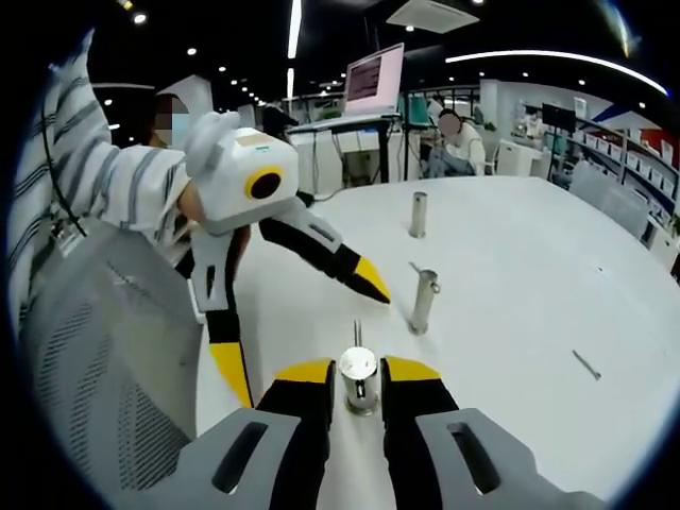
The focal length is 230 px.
I'd like the distance from the camera to point (425,262). Measure in cm.
Answer:
Roughly 27.0 cm.
I'd like the distance from the camera to point (420,77). Measure in cm.
Answer:
Roughly 129.7 cm.
I'd like the distance from the camera to point (276,328). Measure in cm.
Answer:
Roughly 20.2 cm.
I'd like the distance from the camera to point (368,340). Measure in cm.
Answer:
Roughly 18.7 cm.
I'd like the distance from the camera to point (427,230). Measure in cm.
Answer:
Roughly 33.7 cm.
I'd like the distance from the camera to point (163,192). Measure in cm.
Answer:
Roughly 14.9 cm.
distance from camera to point (211,327), in cm?
Answer:
About 11.9 cm.
